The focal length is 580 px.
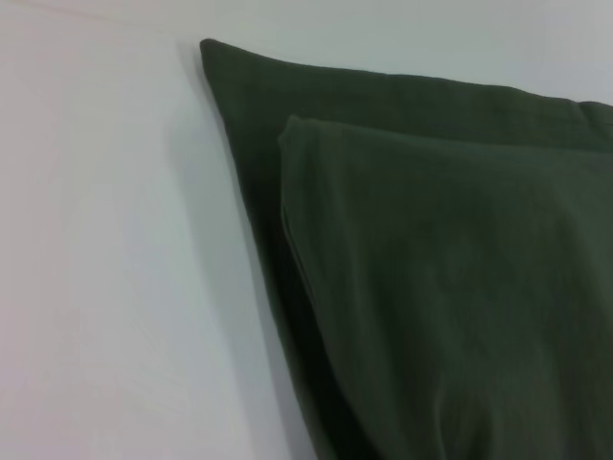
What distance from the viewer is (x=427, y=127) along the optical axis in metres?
0.314

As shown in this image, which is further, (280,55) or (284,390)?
(280,55)

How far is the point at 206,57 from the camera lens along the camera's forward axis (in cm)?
27.5

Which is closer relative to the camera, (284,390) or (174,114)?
(284,390)

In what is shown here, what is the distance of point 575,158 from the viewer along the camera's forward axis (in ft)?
1.094

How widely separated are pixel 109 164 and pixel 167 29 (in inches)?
3.44

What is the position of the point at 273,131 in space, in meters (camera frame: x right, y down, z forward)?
(-0.012, -0.047, 0.270)

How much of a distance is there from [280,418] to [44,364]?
0.078 m

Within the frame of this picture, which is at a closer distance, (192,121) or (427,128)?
(192,121)

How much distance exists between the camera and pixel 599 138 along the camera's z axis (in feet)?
1.203

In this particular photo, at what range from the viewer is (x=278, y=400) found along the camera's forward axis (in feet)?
0.669

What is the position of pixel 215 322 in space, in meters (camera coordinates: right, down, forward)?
(-0.030, 0.032, 0.209)

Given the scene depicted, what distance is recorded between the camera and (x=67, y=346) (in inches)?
7.35

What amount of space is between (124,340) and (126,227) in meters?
0.044

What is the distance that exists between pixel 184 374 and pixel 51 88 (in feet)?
0.421

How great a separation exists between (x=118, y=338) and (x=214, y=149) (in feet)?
0.307

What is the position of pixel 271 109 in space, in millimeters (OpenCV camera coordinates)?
(-13, -59, 277)

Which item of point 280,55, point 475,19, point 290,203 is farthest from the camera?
point 475,19

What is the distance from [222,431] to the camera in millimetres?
191

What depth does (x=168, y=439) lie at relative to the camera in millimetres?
184

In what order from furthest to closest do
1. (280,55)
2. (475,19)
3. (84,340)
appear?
(475,19), (280,55), (84,340)

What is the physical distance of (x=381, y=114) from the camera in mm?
306
